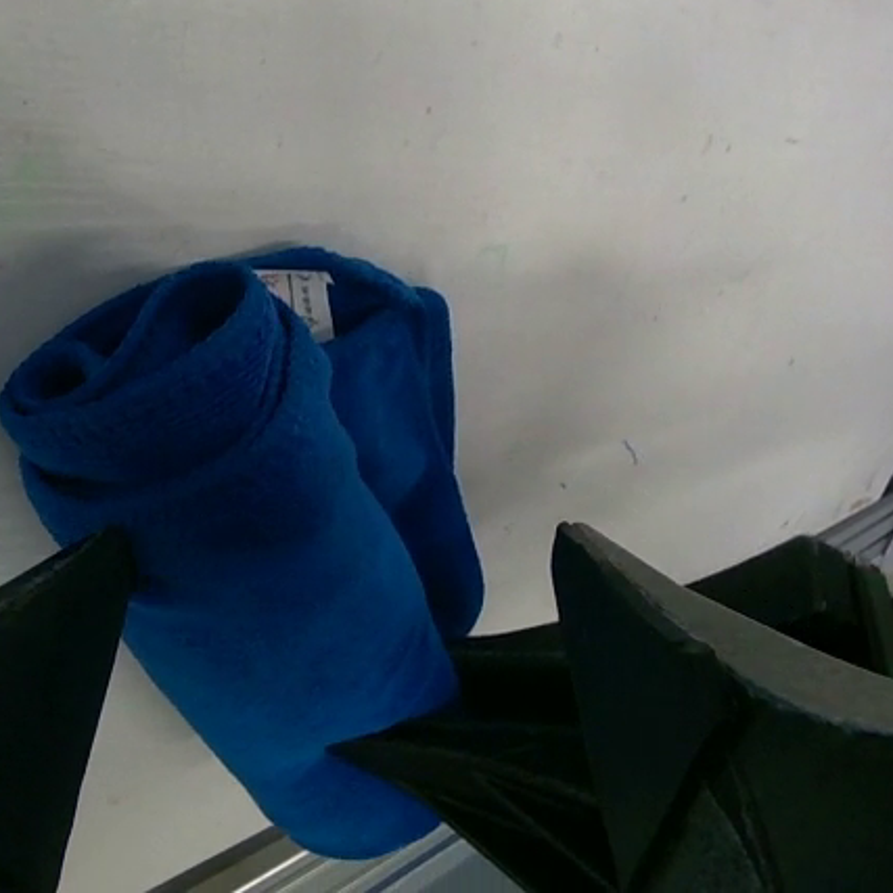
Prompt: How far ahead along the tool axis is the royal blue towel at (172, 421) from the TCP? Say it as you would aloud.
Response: one centimetre

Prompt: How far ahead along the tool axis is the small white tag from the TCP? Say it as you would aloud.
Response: seven centimetres

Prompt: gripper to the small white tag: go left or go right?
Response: left

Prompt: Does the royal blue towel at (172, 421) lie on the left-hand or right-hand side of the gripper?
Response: left

